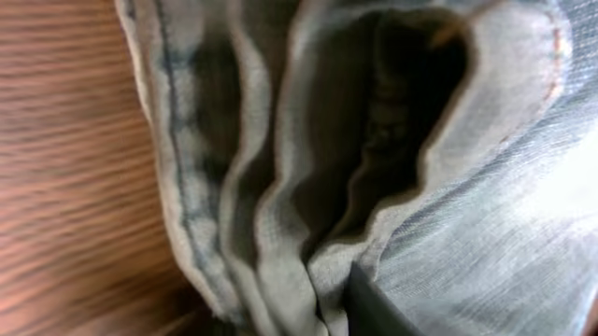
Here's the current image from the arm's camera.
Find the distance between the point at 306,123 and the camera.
8.3 cm or so.

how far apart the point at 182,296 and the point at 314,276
4.3 cm

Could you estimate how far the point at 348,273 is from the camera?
I'd say 8.4 cm.

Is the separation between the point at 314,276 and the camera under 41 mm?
no

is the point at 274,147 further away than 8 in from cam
no

